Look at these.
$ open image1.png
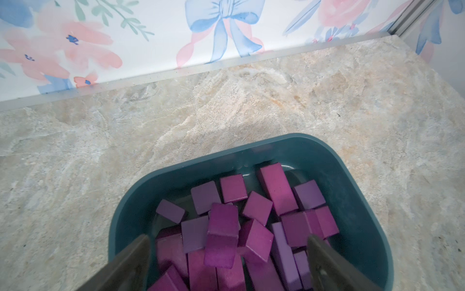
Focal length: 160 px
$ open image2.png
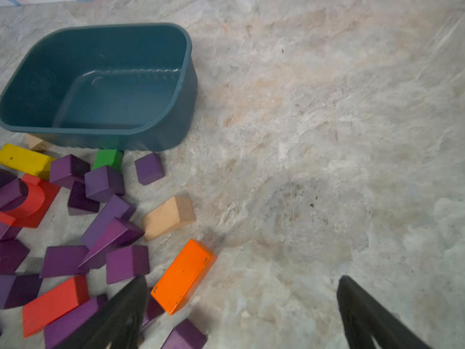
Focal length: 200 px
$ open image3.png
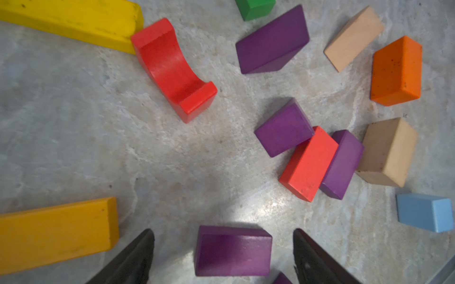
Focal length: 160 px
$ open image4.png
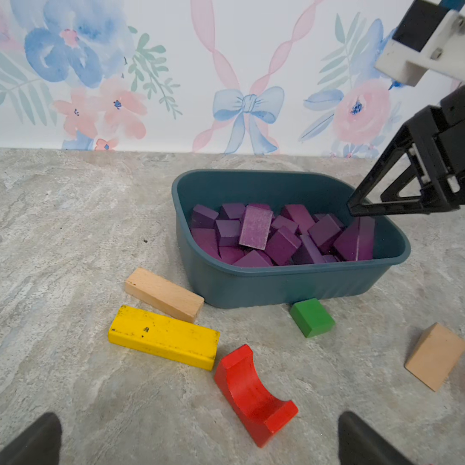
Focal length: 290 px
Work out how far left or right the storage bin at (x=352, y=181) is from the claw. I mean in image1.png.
Right: 5.2 inches
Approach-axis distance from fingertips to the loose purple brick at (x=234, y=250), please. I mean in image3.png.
0.4 inches
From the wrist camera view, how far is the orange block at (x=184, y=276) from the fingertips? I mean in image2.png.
5.4 inches
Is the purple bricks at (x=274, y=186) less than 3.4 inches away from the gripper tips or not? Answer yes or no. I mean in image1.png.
No
